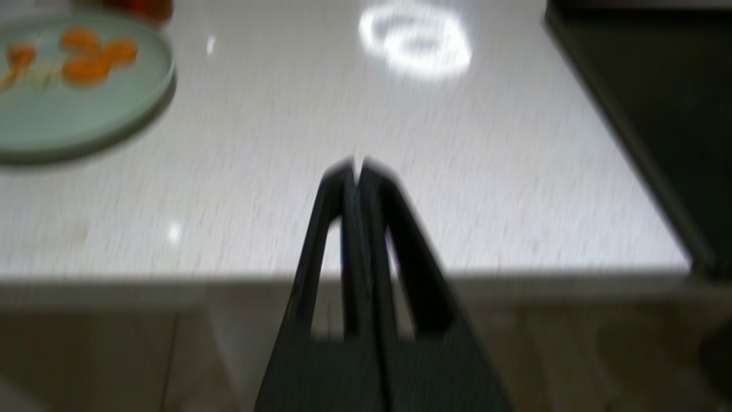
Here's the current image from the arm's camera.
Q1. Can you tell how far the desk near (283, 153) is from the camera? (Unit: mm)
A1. 406

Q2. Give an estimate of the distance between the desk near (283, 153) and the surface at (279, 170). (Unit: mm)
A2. 21

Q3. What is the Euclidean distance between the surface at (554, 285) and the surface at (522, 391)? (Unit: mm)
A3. 981

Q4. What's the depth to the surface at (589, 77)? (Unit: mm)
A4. 495

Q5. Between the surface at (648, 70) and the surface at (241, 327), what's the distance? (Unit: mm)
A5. 1044

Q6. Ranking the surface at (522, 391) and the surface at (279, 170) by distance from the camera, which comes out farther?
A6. surface at (522, 391)

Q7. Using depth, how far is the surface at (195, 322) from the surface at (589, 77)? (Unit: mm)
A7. 1077

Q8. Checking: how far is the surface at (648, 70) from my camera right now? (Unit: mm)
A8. 528

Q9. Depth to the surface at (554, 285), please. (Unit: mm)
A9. 360

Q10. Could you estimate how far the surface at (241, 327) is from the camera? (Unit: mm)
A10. 1262

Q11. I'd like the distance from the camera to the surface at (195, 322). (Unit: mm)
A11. 1252

